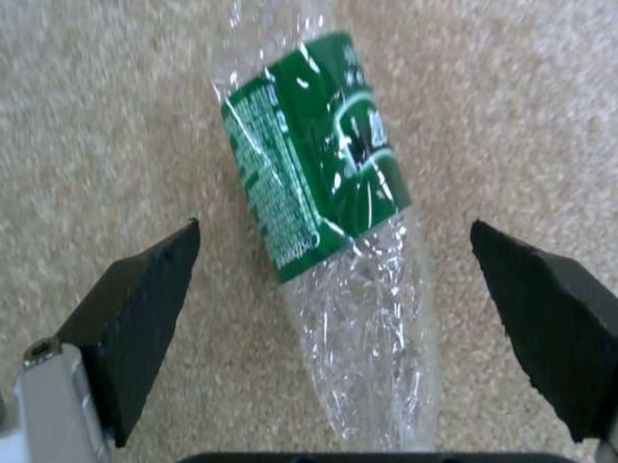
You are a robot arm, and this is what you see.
From the camera, how far is the spot at (593, 222)? Answer in cm. Tell me briefly.

Depth: 18 centimetres.

What's the distance from my viewpoint to the spot at (299, 424)? Answer in cm. Tell me briefly.

The depth is 15 centimetres.

Tell me the distance from the viewpoint to the spot at (233, 193). Answer in cm. Tell me briefly.

About 17 centimetres from the camera.

